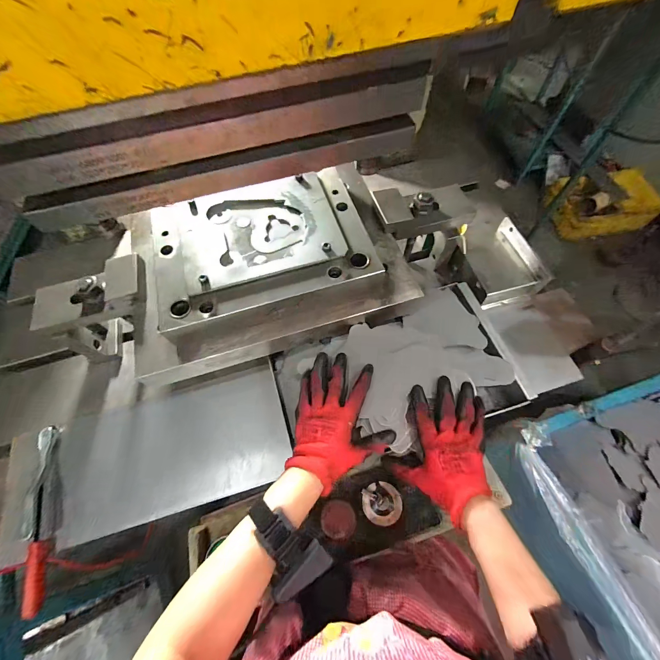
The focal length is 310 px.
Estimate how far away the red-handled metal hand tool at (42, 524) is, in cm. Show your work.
Edges: (49, 426), (36, 616)
Real span across the line of sight ≈ 29.0 cm
Span in the image = √((49 - 36)² + (616 - 426)²) = 190 px
Depth = focal length × real span / span in the image = 310 × 29.0 / 190 = 47.3 cm
